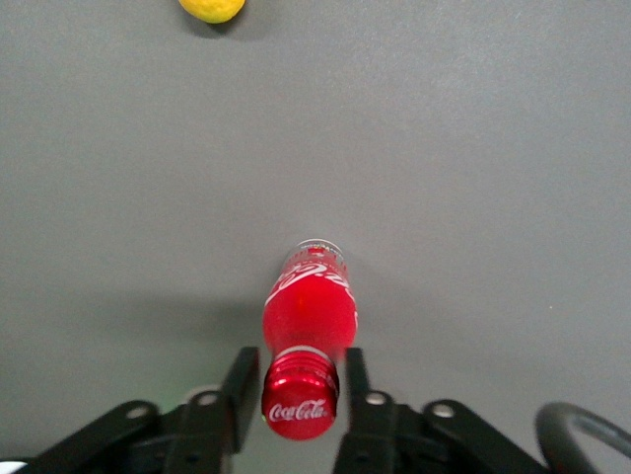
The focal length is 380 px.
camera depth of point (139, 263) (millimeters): 311
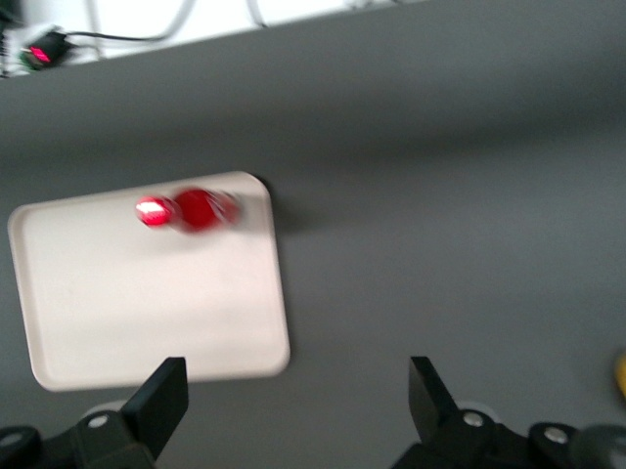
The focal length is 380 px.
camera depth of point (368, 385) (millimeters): 495
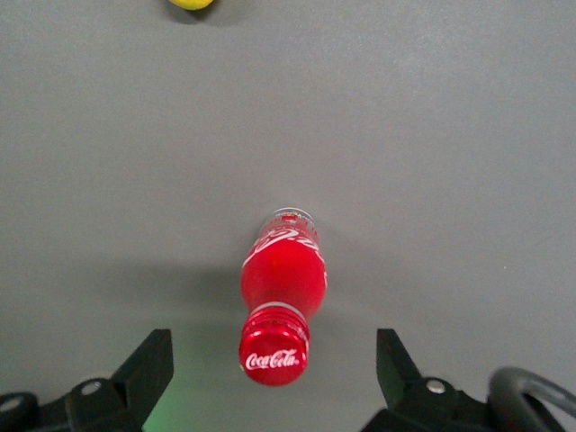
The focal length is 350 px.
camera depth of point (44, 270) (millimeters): 318
